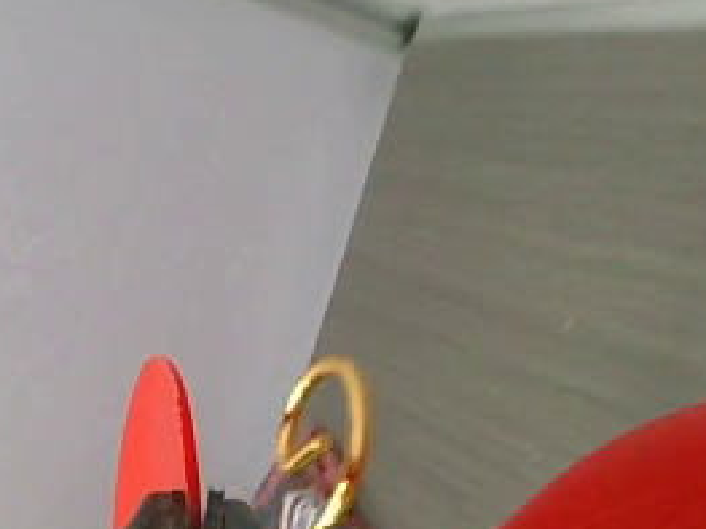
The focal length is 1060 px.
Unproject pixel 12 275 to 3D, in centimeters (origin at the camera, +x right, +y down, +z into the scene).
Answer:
(-25.5, 0.7, 77.0)

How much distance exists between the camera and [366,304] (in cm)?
76.8

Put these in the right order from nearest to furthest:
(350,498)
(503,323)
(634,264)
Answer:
(634,264) → (503,323) → (350,498)

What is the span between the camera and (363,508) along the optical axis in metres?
0.70

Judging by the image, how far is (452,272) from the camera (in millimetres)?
686

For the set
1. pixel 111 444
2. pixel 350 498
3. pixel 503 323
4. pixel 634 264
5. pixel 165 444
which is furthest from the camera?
pixel 111 444

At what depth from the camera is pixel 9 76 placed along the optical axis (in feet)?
2.44

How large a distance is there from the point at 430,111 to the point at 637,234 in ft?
0.80

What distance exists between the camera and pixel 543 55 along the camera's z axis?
0.66 metres

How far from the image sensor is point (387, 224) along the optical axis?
769mm

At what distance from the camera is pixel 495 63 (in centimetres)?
70.5

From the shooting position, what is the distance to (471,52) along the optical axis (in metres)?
0.73

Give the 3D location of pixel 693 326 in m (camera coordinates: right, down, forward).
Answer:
(0.155, 0.030, 0.507)

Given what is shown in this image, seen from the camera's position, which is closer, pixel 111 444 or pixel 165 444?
pixel 165 444

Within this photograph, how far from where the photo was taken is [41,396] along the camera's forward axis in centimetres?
79.6

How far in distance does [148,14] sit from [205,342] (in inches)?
10.02

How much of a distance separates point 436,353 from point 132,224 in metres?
0.27

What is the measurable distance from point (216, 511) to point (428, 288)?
581 millimetres

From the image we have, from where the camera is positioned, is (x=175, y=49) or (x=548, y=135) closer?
(x=548, y=135)

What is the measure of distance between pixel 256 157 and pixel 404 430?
0.27m

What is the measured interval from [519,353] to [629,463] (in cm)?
43.1

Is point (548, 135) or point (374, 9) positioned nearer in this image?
point (548, 135)

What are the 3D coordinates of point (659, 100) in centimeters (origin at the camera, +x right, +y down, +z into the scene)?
(15.2, -8.1, 56.8)
